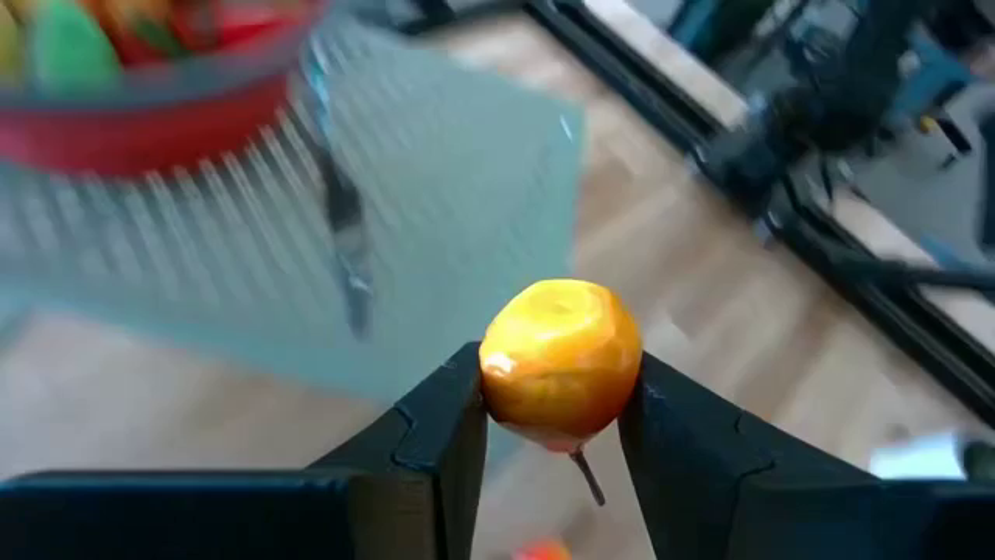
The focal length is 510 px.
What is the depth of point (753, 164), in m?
0.55
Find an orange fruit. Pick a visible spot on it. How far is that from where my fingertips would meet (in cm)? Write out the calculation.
Where the fingertips would meet: pixel (547, 372), depth ≈ 11.0 cm
Orange fruit: pixel (562, 347), depth ≈ 8.4 cm
Ahead = object depth - fingertip depth = 8.4 - 11.0 = -2.6 cm
Right of the fingertips ≈ 0.0 cm
Down from the fingertips ≈ -0.9 cm
Straight-line distance = √(ahead² + right² + down²) = √((-2.6)² + 0.0² + (-0.9)²) = 2.8 cm
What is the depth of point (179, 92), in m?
0.16
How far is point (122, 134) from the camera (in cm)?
18.1
